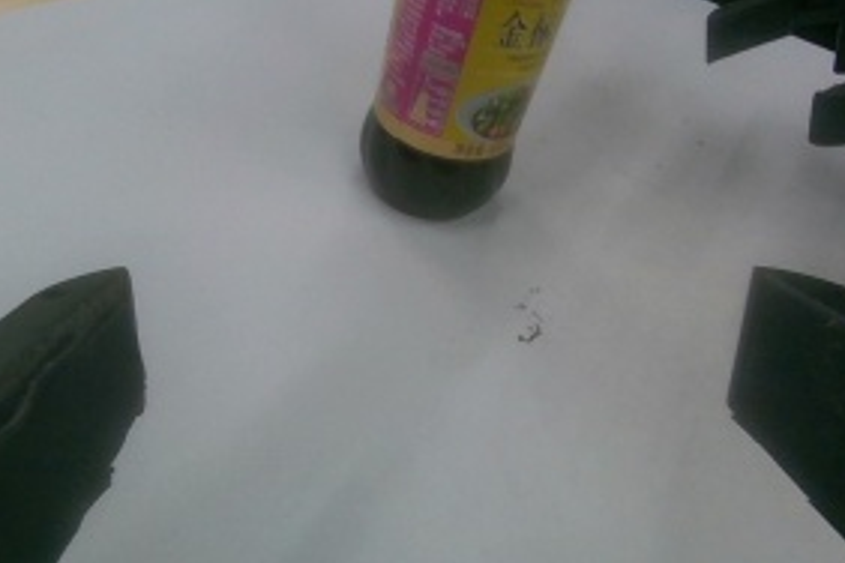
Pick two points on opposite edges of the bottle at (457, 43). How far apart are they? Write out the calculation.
Actual size ≈ 5.5 cm
Edges: (390, 27), (542, 63)
Size in the image = √((542 − 390)² + (63 − 27)²) = 156 px
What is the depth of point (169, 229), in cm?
25.0
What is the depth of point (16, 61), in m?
0.306
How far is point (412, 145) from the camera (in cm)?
25.0
